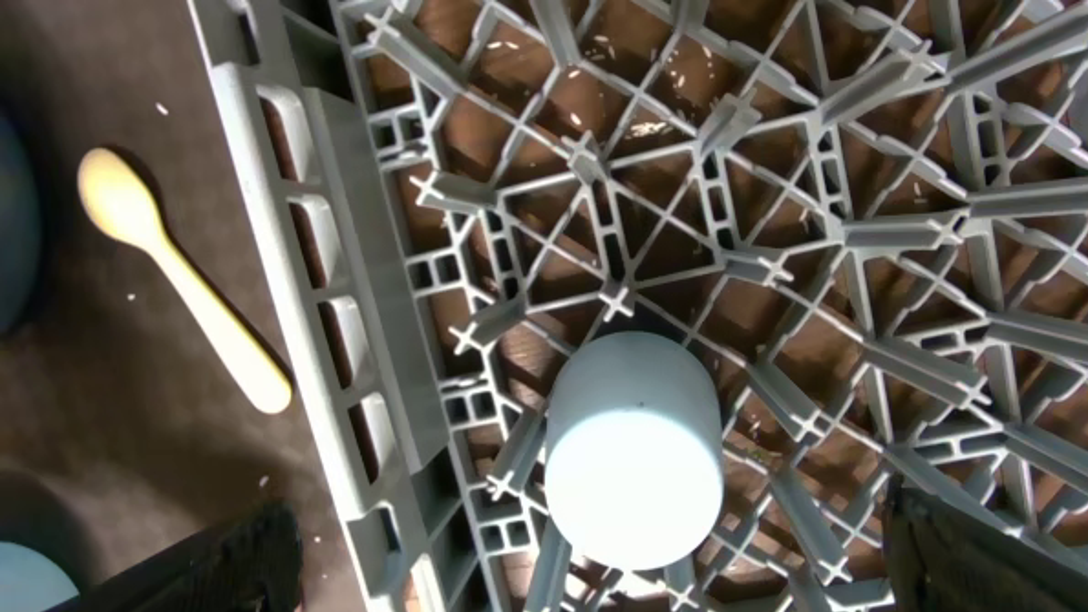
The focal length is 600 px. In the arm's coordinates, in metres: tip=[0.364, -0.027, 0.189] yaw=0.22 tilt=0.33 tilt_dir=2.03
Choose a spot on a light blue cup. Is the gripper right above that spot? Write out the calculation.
Light blue cup: pixel (629, 448)
Where the gripper would land: (605, 403)
Error right in the picture ≈ 0.008 m
Error up in the picture ≈ -0.013 m
Picture right, in the arm's axes = (cos(yaw), sin(yaw)) = (cos(0.22), sin(0.22)) = (0.976, 0.218)
Picture up, in the arm's axes = (-sin(yaw), cos(yaw)) = (-0.218, 0.976)
Move = error right * picture right + error up * picture up = 0.008 * (0.976, 0.218) + (-0.013) * (-0.218, 0.976) = (0.011, -0.011) m
Target = tip + move = (0.364, -0.027) + (0.011, -0.011) = (0.375, -0.038) m
Length of the move = sqrt(0.011^2 + (-0.011)^2) = 0.016 m
Lined up (within 0.02 m)? 0.016 < 0.02, so yes
